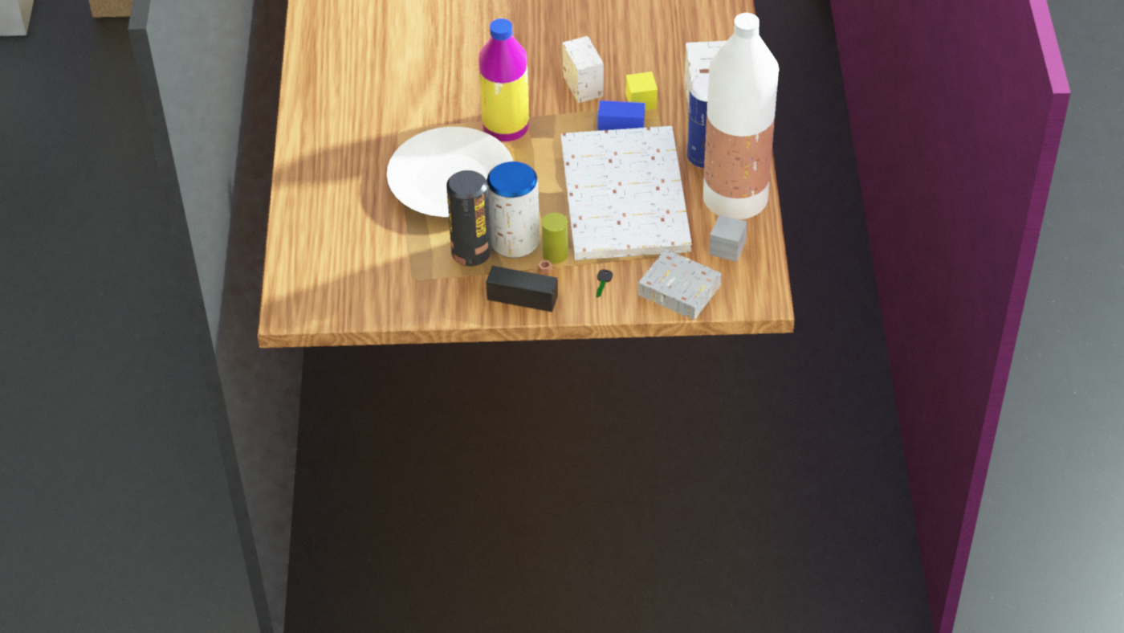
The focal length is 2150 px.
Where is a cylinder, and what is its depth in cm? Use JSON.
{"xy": [555, 238], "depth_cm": 280.5}
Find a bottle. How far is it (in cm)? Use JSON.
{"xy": [503, 84], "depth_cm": 291.6}
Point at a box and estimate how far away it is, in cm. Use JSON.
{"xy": [679, 283], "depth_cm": 278.2}
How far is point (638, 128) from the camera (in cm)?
298.8
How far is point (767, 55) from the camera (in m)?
2.719
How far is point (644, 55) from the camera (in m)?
3.112
